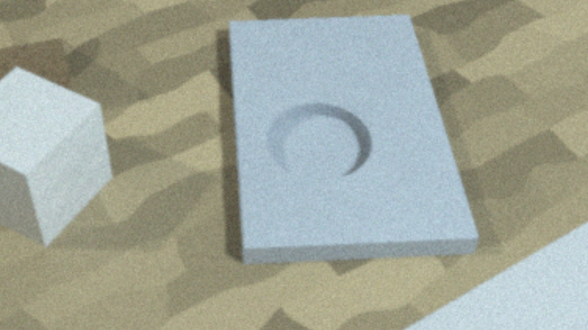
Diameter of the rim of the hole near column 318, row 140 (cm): 4
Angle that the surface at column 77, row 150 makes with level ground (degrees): 90
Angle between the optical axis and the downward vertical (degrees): 42
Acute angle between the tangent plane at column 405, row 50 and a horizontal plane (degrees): 0
